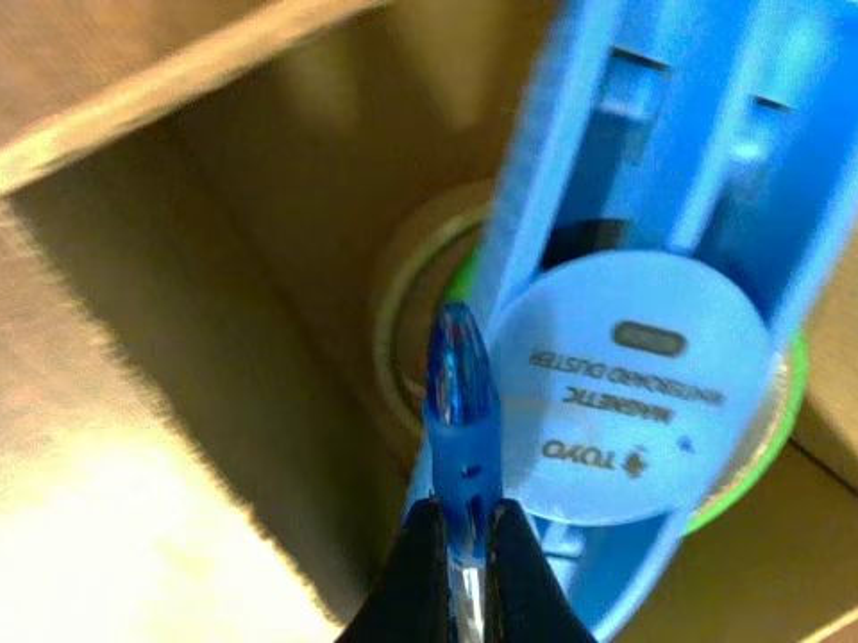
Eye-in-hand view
distance from fingertips to the blue case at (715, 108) (centimetres): 7.8
